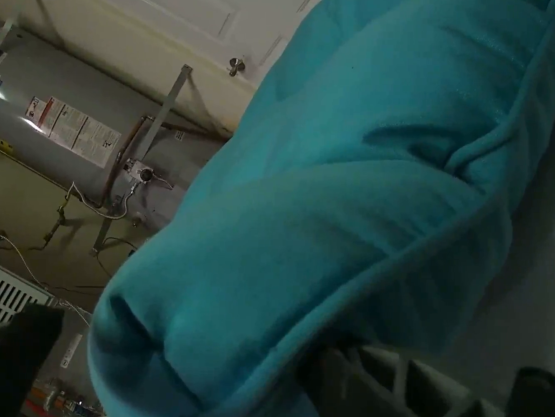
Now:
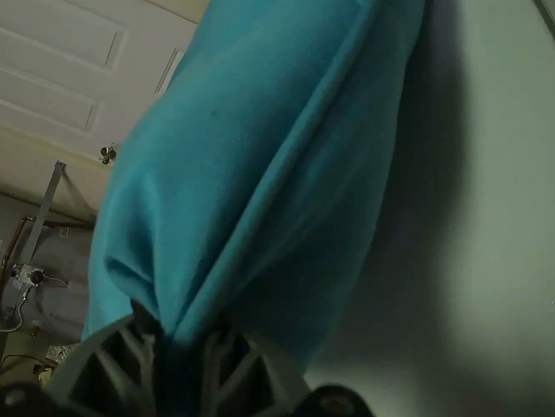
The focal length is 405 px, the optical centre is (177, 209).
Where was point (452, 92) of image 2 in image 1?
[544, 257]
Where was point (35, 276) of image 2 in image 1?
[144, 174]
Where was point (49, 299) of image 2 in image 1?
[154, 196]
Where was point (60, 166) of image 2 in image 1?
[187, 69]
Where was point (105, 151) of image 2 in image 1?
[234, 62]
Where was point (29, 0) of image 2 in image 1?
out of view
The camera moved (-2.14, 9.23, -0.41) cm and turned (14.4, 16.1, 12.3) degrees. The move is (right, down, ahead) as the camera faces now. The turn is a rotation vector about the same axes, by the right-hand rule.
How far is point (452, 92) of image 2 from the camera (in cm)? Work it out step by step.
In image 1: (544, 257)
Lens distortion: too large to triangulate
Depth by eye ~ 18.8 cm
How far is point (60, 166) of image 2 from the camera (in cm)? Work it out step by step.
In image 1: (187, 69)
Lens distortion: small
With the camera's turn undone = (187, 69) rotated by (-14.4, -16.1, -12.3) degrees = (54, 186)
Disparity in y = 186 - 166 = 20 px
Pixels from centre = 186 - 209 = -23 px
Depth = (focal length * move down - pixels from centre * move ahead) / disparity = (405 * 9.23 - (-23) * (-0.41)) / 20 = (3738.15 - 9.43) / 20 = 3728.72 / 20 = 186.4 cm
